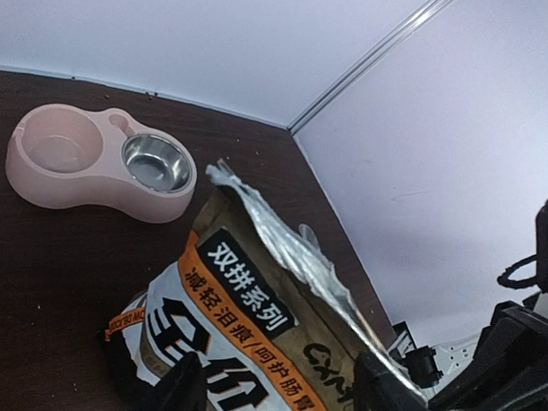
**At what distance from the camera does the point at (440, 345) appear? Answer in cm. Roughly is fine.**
approx. 69 cm

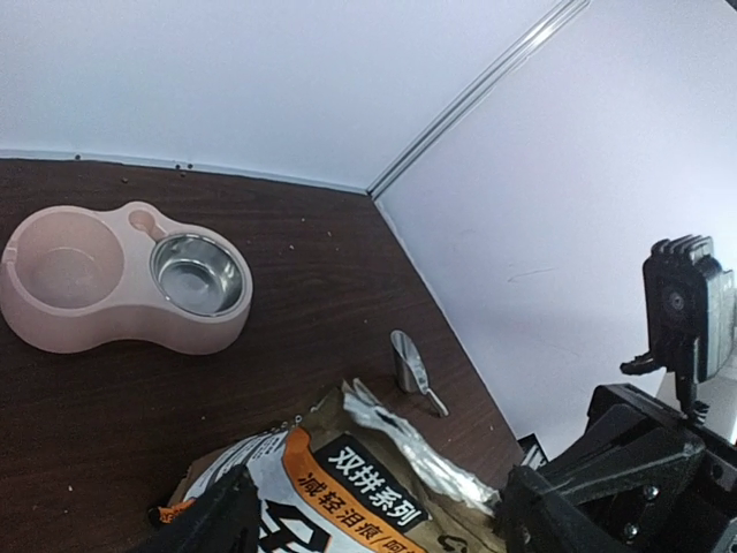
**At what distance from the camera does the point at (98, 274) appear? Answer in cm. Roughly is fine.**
approx. 35 cm

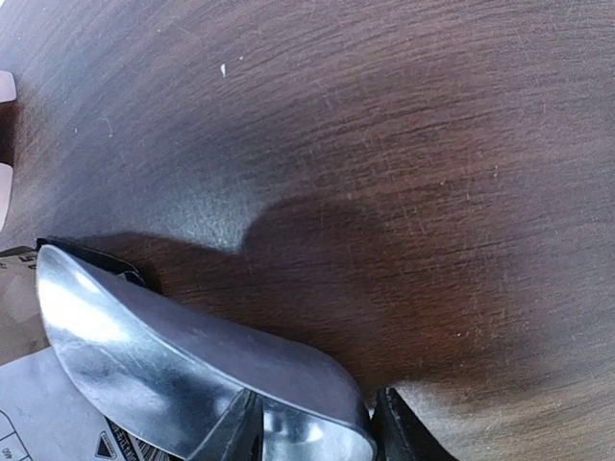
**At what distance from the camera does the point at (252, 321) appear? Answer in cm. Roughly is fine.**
approx. 12 cm

